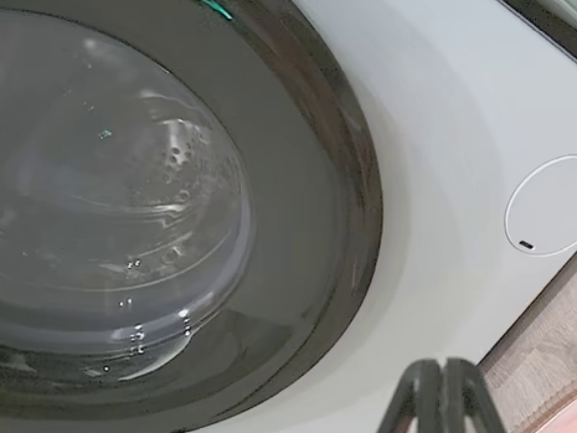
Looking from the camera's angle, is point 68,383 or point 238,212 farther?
point 68,383

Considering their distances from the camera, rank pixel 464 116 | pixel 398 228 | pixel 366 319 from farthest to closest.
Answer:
pixel 366 319 → pixel 398 228 → pixel 464 116

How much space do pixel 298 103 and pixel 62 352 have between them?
1.090 feet

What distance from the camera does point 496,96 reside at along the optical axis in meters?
0.501

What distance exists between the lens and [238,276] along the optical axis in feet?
1.865

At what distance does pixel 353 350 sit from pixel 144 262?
220 millimetres

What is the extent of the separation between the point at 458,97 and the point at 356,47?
0.094m

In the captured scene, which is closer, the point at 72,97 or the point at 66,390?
the point at 72,97

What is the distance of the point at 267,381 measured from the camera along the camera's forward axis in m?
0.607

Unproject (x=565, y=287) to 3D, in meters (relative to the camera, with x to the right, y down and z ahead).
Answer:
(0.304, 0.076, 0.632)

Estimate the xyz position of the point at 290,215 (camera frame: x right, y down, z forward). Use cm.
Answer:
(0.3, -0.1, 52.3)

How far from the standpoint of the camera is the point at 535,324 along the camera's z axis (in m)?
0.654

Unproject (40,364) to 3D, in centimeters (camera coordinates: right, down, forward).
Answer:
(-22.1, 13.6, 60.7)

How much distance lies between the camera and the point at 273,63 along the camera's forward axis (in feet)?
1.456

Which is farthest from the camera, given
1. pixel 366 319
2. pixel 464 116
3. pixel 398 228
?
pixel 366 319

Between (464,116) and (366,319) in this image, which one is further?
(366,319)

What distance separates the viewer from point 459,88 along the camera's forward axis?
494 millimetres

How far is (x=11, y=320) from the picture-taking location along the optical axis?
0.599 metres

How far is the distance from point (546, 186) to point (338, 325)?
23.9 centimetres

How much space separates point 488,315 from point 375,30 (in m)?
0.332

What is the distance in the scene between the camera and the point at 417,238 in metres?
0.567

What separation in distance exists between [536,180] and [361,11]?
22.6 centimetres

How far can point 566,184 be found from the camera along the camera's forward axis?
553 millimetres
